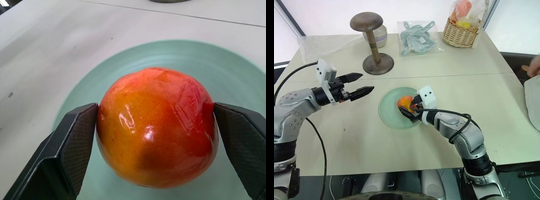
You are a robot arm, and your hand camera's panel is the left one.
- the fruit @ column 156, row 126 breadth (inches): 2.5
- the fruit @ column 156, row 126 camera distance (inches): 2.9
